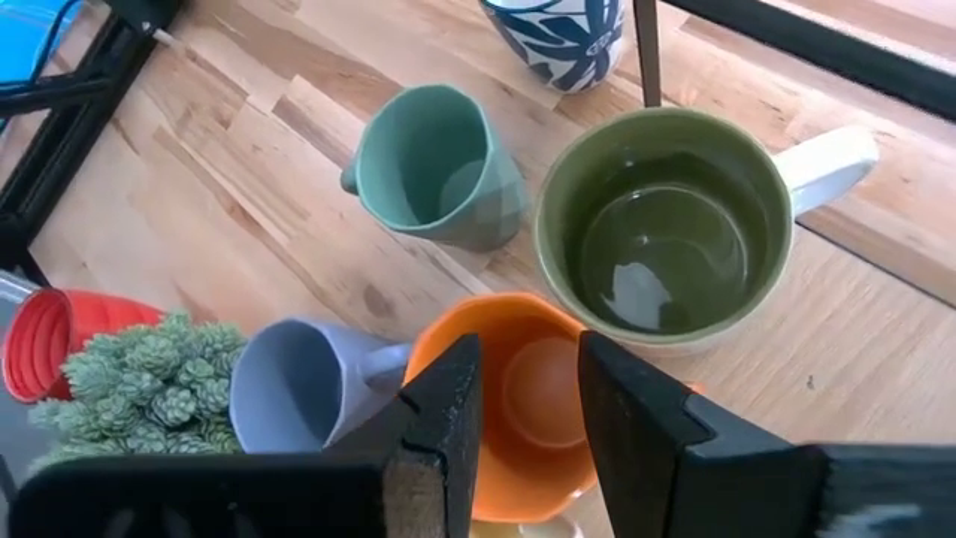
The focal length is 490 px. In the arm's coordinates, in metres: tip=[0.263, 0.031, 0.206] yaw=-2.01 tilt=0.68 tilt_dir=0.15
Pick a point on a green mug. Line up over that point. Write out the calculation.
Green mug: pixel (672, 203)
Going straight down, the gripper lands at: (648, 360)
Gap right in the picture ~ 0.024 m
Gap up in the picture ~ 0.084 m
Picture right, in the arm's axes = (cos(yaw), sin(yaw)) = (cos(-2.01), sin(-2.01)) = (-0.425, -0.905)
Picture up, in the arm's axes = (-sin(yaw), cos(yaw)) = (0.905, -0.425)
Move = gap right * picture right + gap up * picture up = 0.024 * (-0.425, -0.905) + 0.084 * (0.905, -0.425) = (0.066, -0.057) m
New position = tip + move = (0.263, 0.031) + (0.066, -0.057) = (0.329, -0.026) m
Length of the move = sqrt(0.066**2 + (-0.057)**2) = 0.087 m
Lined up before the move (within 0.02 m)? 0.087 >= 0.02, so no
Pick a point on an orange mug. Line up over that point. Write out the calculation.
Orange mug: pixel (535, 465)
Going straight down, the gripper lands at: (648, 360)
Gap right in the picture ~ -0.048 m
Gap up in the picture ~ -0.053 m
Picture right, in the arm's axes = (cos(yaw), sin(yaw)) = (cos(-2.01), sin(-2.01)) = (-0.425, -0.905)
Picture up, in the arm's axes = (-sin(yaw), cos(yaw)) = (0.905, -0.425)
Move = gap right * picture right + gap up * picture up = -0.048 * (-0.425, -0.905) + (-0.053) * (0.905, -0.425) = (-0.028, 0.066) m
New position = tip + move = (0.263, 0.031) + (-0.028, 0.066) = (0.235, 0.097) m
Length of the move = sqrt((-0.028)**2 + 0.066**2) = 0.072 m
Lined up before the move (within 0.02 m)? 0.072 >= 0.02, so no
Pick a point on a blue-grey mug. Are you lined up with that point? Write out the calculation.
Blue-grey mug: pixel (559, 32)
Going straight down, the gripper lands at: (648, 360)
Gap right in the picture ~ -0.028 m
Gap up in the picture ~ 0.182 m
Picture right, in the arm's axes = (cos(yaw), sin(yaw)) = (cos(-2.01), sin(-2.01)) = (-0.425, -0.905)
Picture up, in the arm's axes = (-sin(yaw), cos(yaw)) = (0.905, -0.425)
Move = gap right * picture right + gap up * picture up = -0.028 * (-0.425, -0.905) + 0.182 * (0.905, -0.425) = (0.177, -0.052) m
New position = tip + move = (0.263, 0.031) + (0.177, -0.052) = (0.440, -0.021) m
Length of the move = sqrt(0.177**2 + (-0.052)**2) = 0.184 m
Lined up (within 0.02 m)? 0.184 >= 0.02, so no
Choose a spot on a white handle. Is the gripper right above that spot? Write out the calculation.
White handle: pixel (825, 165)
Going straight down, the gripper lands at: (648, 360)
Gap right in the picture ~ 0.080 m
Gap up in the picture ~ 0.068 m
Picture right, in the arm's axes = (cos(yaw), sin(yaw)) = (cos(-2.01), sin(-2.01)) = (-0.425, -0.905)
Picture up, in the arm's axes = (-sin(yaw), cos(yaw)) = (0.905, -0.425)
Move = gap right * picture right + gap up * picture up = 0.080 * (-0.425, -0.905) + 0.068 * (0.905, -0.425) = (0.028, -0.101) m
New position = tip + move = (0.263, 0.031) + (0.028, -0.101) = (0.291, -0.070) m
Length of the move = sqrt(0.028**2 + (-0.101)**2) = 0.105 m
Lined up (within 0.02 m)? 0.105 >= 0.02, so no
